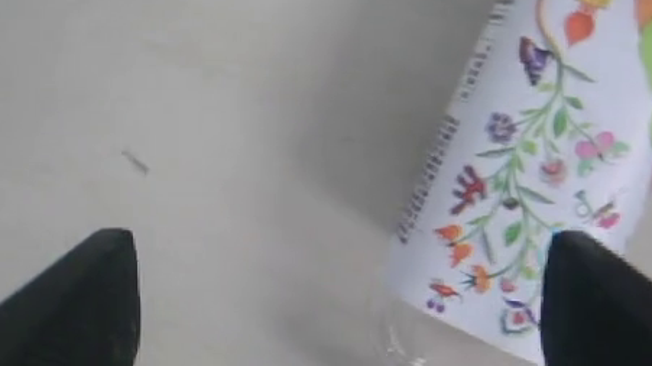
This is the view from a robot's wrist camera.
> how far ahead along the gripper direction is the floral bottle @ 544,156
In cm, please. Roughly is fine. Don't use digits.
seven centimetres
> If the jaws kept going straight ahead, would they pass within 3 centimetres of the floral bottle @ 544,156?
no
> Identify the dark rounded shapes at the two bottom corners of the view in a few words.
the gripper's fingers
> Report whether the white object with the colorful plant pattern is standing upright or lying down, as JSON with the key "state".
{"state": "lying down"}
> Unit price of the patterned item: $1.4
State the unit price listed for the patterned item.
$1.4
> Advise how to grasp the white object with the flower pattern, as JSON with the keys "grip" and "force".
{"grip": "across its narrower width, near the middle", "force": "gentle but firm"}
